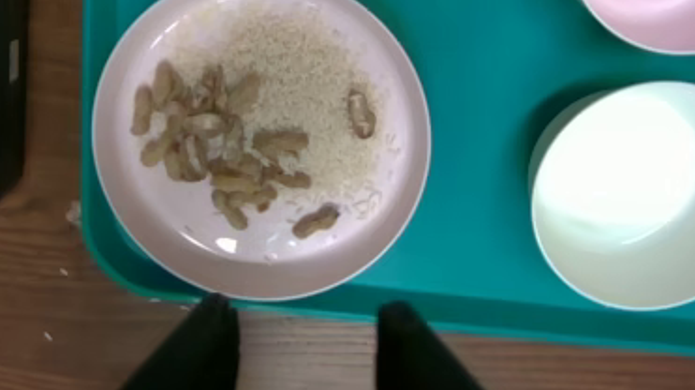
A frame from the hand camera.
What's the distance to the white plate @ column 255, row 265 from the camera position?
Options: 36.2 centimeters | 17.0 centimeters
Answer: 36.2 centimeters
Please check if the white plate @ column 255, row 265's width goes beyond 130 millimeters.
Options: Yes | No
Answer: Yes
